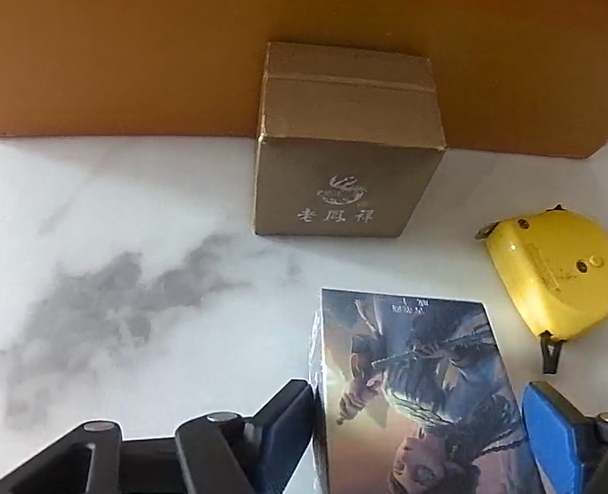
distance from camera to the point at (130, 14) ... 16.9 cm
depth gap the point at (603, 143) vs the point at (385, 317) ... 8.5 cm
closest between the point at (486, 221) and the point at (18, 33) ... the point at (18, 33)
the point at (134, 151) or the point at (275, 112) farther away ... the point at (134, 151)
